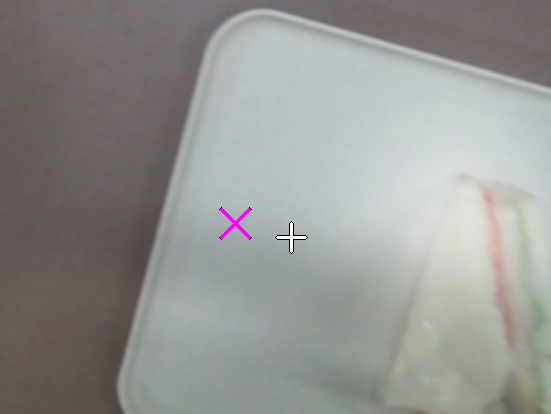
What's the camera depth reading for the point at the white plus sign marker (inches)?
17.9
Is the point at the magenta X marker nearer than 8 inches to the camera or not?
No
